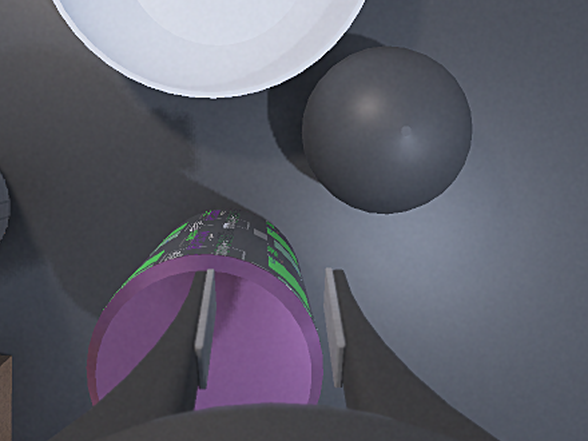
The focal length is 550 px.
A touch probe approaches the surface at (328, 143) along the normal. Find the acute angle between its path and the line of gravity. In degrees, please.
51°
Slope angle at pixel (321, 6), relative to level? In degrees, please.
47°
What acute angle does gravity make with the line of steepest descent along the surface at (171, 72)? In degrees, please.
34°
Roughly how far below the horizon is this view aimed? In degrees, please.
80°
